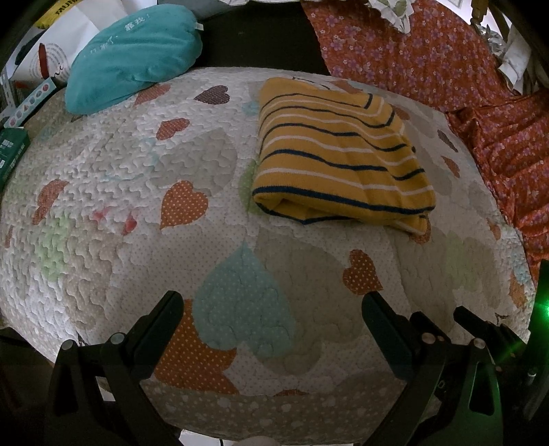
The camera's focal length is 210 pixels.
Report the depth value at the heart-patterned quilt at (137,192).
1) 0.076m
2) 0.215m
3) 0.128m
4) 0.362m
2
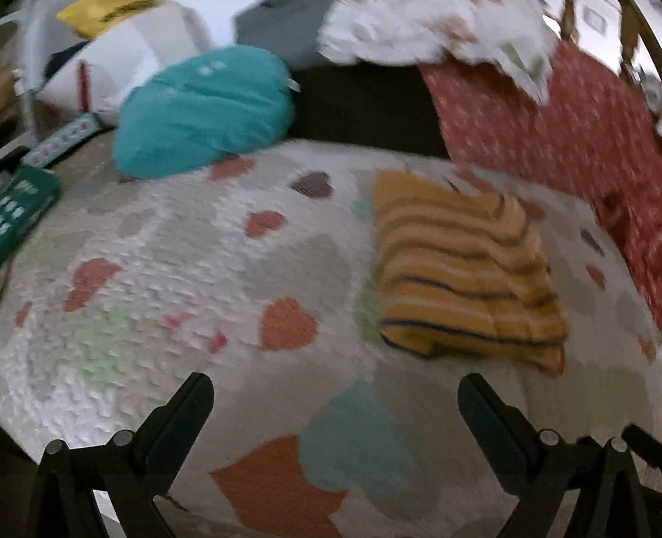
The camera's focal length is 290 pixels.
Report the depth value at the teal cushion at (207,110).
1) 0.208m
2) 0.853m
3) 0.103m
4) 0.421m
4
